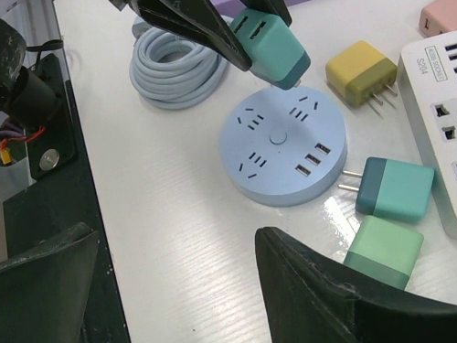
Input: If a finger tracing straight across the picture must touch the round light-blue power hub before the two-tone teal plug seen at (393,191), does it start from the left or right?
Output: left
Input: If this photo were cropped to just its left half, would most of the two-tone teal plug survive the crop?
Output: no
